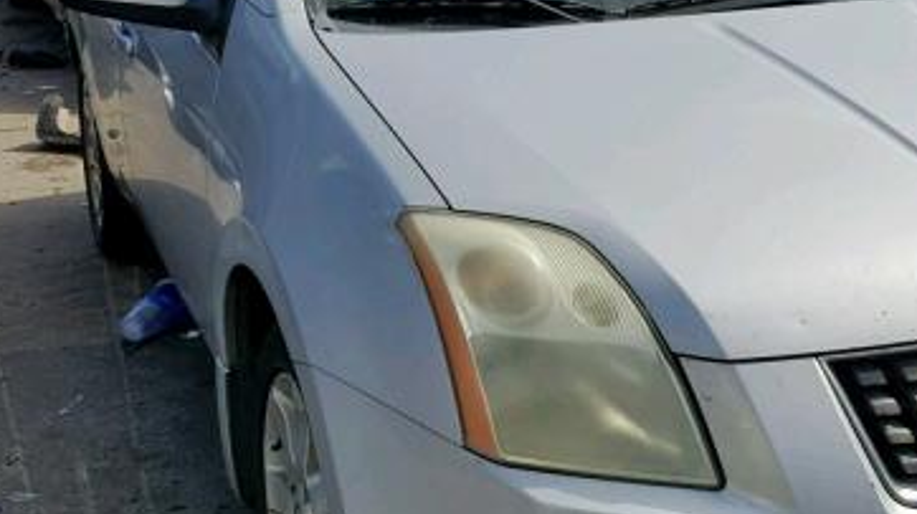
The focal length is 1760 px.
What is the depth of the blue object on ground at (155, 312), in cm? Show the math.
Opposite edges: (119, 331), (188, 309)
True size ≈ 19.9 cm
Size in the image = √((188 - 119)² + (331 - 309)²) = 72 px
Depth = focal length · true size / size in the image = 1760 · 19.9 / 72 = 486.4 cm
